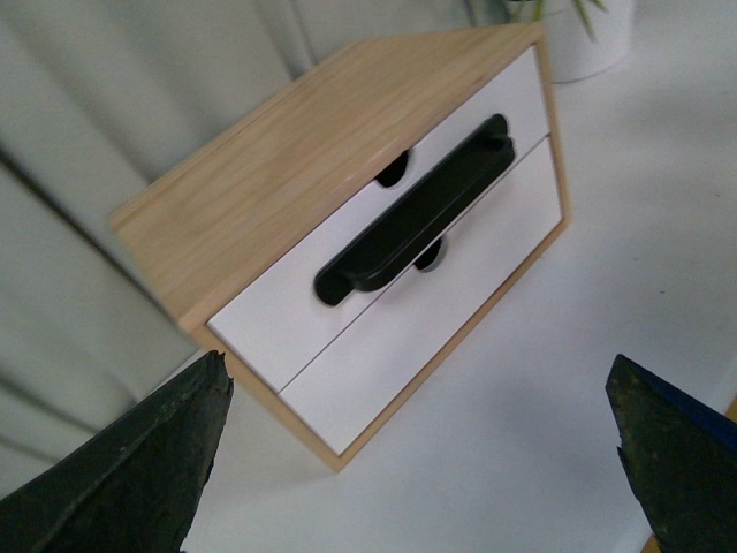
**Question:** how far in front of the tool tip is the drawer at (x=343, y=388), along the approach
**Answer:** 0.189 m

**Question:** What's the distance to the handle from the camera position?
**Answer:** 0.307 m

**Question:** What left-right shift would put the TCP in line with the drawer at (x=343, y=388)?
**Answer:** Left: 0.028 m

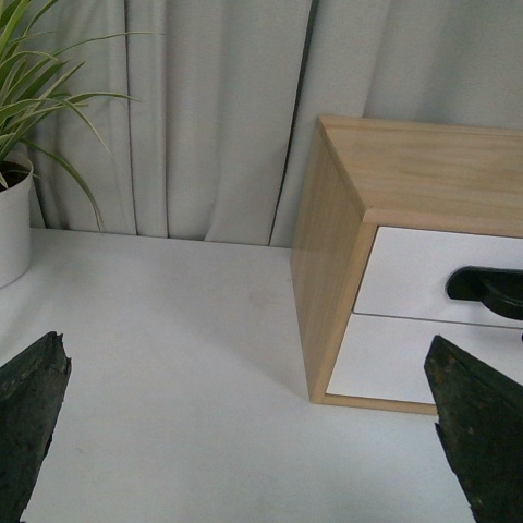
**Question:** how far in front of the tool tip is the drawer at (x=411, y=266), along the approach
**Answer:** 0.200 m

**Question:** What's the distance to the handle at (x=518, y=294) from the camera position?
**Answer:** 0.302 m

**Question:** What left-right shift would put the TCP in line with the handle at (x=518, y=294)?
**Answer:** Right: 0.213 m

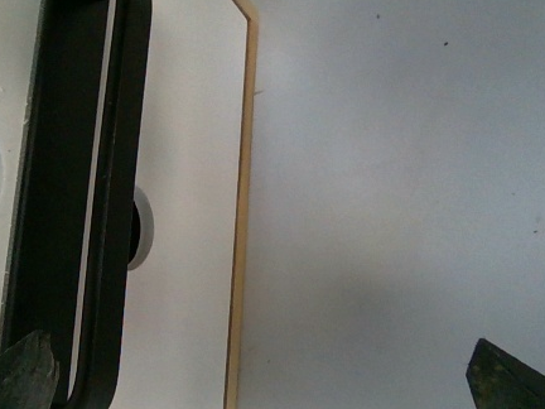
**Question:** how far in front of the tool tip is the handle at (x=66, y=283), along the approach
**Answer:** 0.056 m

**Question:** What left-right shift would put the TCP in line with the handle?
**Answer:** Left: 0.054 m

